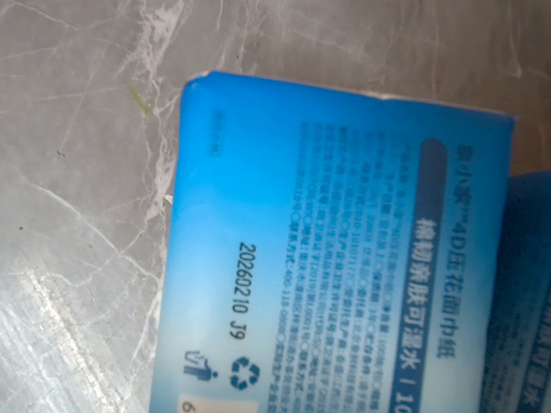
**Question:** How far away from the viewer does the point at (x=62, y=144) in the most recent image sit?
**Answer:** 0.164 metres.

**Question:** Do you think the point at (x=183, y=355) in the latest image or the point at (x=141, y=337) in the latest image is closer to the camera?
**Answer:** The point at (x=183, y=355) in the latest image.

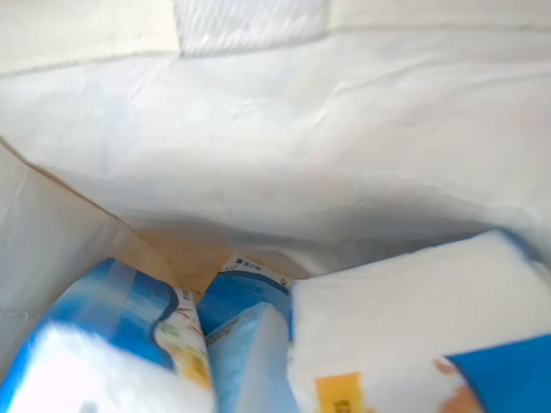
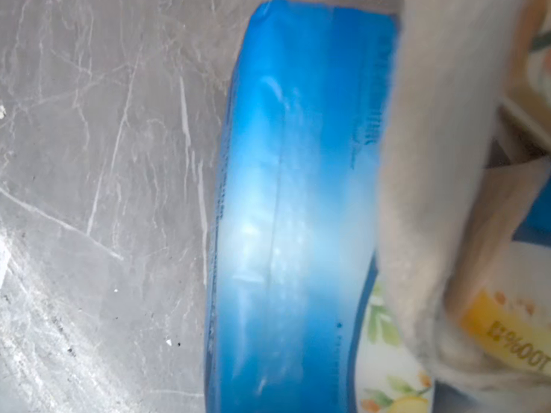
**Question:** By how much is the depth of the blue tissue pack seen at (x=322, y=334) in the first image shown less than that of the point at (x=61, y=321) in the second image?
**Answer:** 0.046 metres.

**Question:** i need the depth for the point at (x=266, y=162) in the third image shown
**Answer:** 0.120 metres.

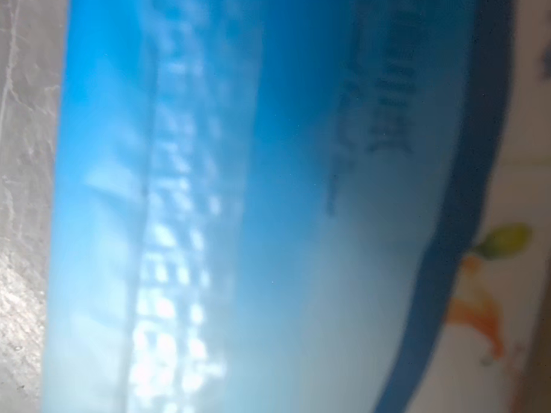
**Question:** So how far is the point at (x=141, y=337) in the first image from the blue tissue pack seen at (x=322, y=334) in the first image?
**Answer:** 0.096 metres.

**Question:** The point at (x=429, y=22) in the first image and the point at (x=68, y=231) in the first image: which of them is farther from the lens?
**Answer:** The point at (x=429, y=22) in the first image.

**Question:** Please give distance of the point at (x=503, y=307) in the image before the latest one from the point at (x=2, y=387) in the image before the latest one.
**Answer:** 0.215 metres.

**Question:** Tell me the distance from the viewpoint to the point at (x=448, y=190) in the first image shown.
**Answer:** 0.104 metres.

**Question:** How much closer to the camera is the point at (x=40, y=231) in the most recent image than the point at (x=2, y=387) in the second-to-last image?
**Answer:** 0.051 metres.

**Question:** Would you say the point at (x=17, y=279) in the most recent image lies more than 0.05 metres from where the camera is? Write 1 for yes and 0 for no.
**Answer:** 1

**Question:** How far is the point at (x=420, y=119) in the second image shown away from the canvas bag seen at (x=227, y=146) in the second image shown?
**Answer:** 0.062 metres.

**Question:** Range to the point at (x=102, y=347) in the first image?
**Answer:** 0.158 metres.

